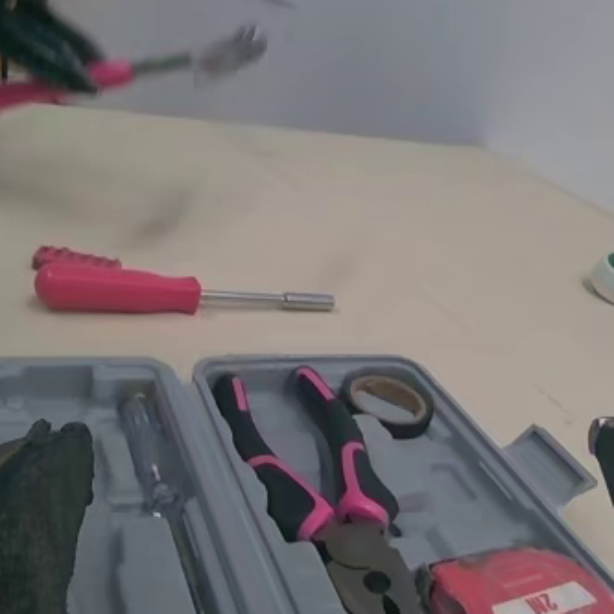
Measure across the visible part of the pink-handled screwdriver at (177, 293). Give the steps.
True span: about 17.6 cm
Endpoints: (35, 283), (335, 305)
Apparent span = sqrt((335 - 35)^2 + (305 - 283)^2) = 301 px
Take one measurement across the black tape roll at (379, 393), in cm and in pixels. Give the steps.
True span: about 4.5 cm
Endpoints: (349, 375), (428, 423)
Apparent span = sqrt((428 - 349)^2 + (423 - 375)^2) = 92 px
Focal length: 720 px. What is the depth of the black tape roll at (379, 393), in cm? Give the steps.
Depth = focal length * true span / apparent span = 720 * 4.5 / 92 = 35.2 cm
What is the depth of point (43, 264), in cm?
40.5
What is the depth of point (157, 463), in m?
0.27
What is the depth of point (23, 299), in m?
0.38
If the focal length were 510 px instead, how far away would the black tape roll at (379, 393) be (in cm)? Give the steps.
Depth = focal length * true span / apparent span = 510 * 4.5 / 92 = 24.9 cm
